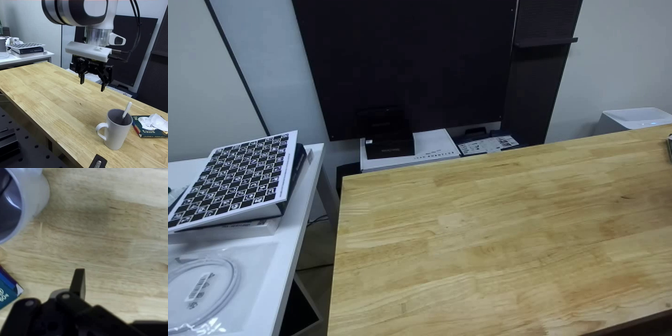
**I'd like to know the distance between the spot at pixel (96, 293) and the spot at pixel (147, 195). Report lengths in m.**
About 0.183 meters.

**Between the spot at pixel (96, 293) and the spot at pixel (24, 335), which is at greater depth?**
The spot at pixel (96, 293).

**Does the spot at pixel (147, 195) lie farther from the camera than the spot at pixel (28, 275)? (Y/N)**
N.

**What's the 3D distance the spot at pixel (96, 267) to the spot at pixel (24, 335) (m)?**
About 0.258 meters.

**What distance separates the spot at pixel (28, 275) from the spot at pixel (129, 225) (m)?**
About 0.188 meters.

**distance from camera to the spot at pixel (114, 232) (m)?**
About 0.317 meters.

